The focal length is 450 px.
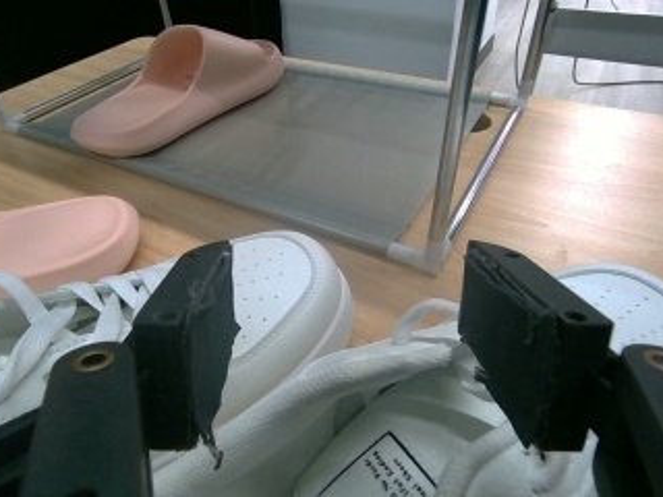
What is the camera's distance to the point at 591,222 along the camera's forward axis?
32.5cm

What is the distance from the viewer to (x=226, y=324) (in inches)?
3.61

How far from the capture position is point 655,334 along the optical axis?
185mm

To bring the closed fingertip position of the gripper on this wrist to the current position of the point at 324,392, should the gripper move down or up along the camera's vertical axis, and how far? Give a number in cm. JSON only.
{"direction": "down", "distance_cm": 3.2}

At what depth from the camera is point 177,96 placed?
0.444m

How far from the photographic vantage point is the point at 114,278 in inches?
7.53

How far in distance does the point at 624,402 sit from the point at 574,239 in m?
0.280

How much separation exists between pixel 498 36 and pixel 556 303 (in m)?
2.703

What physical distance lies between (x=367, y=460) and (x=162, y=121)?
0.354m

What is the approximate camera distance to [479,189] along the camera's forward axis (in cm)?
35.0

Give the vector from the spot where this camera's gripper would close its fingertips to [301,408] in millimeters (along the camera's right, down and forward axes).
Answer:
(-12, 37, 10)

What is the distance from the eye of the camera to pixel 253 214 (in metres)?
0.345

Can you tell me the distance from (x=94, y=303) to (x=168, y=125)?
0.271 metres

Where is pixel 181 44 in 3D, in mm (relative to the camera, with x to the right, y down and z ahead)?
(-155, -210, 454)

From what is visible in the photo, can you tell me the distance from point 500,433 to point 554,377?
0.028m

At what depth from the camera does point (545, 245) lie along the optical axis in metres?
0.309

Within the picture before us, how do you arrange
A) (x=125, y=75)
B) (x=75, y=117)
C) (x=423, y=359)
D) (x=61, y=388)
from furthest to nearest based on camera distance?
(x=125, y=75), (x=75, y=117), (x=423, y=359), (x=61, y=388)

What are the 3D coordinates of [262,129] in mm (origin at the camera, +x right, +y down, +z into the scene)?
(-69, -117, 441)

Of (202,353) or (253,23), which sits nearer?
(202,353)

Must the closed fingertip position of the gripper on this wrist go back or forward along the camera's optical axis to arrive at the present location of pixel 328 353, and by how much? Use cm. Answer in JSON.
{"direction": "forward", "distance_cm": 10.7}

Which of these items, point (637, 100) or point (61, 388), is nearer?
point (61, 388)

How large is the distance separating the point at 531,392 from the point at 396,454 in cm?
8.4

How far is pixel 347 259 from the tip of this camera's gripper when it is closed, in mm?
191

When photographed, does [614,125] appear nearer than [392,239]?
No

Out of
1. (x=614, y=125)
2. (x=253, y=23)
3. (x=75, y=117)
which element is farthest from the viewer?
(x=253, y=23)

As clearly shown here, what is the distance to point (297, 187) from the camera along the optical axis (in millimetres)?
366

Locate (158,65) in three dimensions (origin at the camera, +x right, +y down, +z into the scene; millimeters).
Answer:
(-181, -192, 460)
